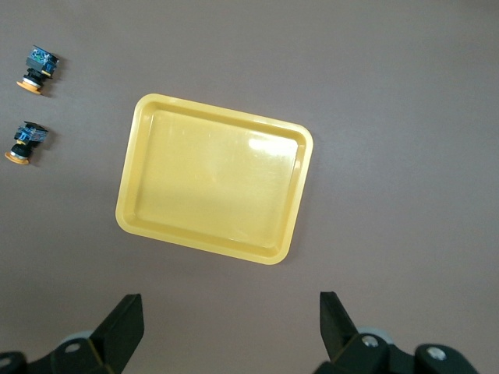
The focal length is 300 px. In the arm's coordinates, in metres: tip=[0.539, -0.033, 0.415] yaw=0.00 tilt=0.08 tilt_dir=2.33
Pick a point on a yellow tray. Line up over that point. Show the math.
Yellow tray: at (214, 177)
Spot straight below the gripper: (256, 207)
Gap right in the picture ≈ -0.081 m
Gap up in the picture ≈ 0.059 m
Picture right, in the arm's axes = (cos(yaw), sin(yaw)) = (cos(0.00), sin(0.00)) = (1.000, 0.000)
Picture up, in the arm's axes = (-sin(yaw), cos(yaw)) = (0.000, 1.000)
Move = gap right × picture right + gap up × picture up = -0.081 × (1.000, 0.000) + 0.059 × (0.000, 1.000) = (-0.081, 0.059) m
Target = tip + move = (0.539, -0.033) + (-0.081, 0.059) = (0.458, 0.026) m
Length of the move = √((-0.081)² + 0.059²) = 0.100 m
Lined up already (within 0.02 m)? 0.100 ≥ 0.02, so no
